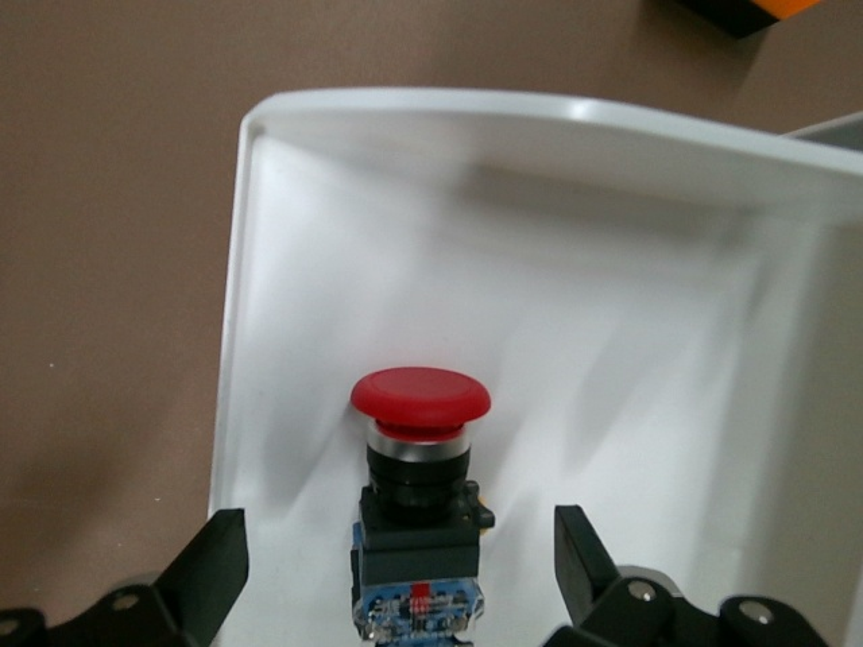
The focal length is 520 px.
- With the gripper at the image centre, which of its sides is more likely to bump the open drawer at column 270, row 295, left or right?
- Left
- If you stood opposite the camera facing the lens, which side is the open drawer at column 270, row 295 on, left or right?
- Right
